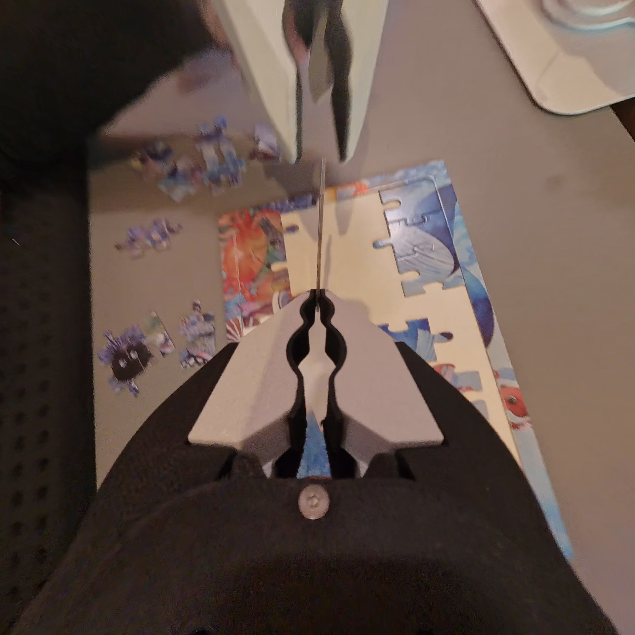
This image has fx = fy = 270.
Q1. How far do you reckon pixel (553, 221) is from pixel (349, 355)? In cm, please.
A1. around 22.9 cm

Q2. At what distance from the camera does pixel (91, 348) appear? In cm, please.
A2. around 25.7 cm

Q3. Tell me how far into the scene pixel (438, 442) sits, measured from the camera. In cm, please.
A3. around 6.4 cm

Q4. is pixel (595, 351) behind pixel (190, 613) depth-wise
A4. yes

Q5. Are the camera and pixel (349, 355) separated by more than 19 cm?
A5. no

